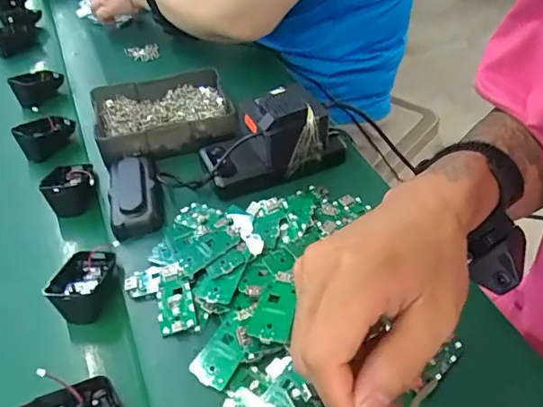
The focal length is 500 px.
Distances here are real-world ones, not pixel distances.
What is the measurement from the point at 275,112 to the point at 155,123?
19.5 centimetres

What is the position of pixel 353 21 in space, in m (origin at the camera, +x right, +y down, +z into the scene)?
(0.119, -0.265, 0.728)

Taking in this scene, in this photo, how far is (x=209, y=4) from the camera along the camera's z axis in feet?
2.10

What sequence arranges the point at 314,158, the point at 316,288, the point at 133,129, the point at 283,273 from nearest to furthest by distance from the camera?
1. the point at 316,288
2. the point at 283,273
3. the point at 314,158
4. the point at 133,129

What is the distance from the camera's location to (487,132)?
371 millimetres

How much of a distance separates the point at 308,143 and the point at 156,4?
34.6 centimetres

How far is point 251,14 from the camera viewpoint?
0.66 meters

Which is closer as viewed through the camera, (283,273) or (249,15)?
(283,273)

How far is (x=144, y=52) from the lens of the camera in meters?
0.77

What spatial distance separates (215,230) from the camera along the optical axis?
1.550ft

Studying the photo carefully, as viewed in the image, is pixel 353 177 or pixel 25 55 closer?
pixel 353 177

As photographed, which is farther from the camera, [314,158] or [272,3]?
[272,3]

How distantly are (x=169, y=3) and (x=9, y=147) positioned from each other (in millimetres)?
278

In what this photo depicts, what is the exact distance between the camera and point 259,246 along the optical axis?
460mm

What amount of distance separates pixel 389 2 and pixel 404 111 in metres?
0.30

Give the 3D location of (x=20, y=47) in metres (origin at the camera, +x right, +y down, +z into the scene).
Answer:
(-0.413, -0.257, 0.827)

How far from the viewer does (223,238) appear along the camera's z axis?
46.0cm

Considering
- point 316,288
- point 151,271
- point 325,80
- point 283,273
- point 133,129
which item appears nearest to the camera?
point 316,288

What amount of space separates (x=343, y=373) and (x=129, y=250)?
1.111ft

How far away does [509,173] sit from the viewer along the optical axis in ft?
1.07

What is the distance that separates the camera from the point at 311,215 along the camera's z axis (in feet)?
1.62

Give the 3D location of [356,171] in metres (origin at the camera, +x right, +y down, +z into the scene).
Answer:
(0.100, -0.037, 0.585)

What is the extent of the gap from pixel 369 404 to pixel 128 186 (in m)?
0.37
